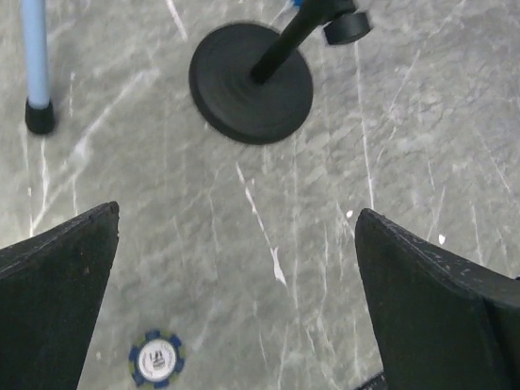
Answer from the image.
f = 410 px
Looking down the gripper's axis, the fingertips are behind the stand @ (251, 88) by 19.3 cm.
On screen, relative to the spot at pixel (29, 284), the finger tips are higher.
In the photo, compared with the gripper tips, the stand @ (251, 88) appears higher.
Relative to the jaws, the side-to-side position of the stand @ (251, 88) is 0.4 cm right.
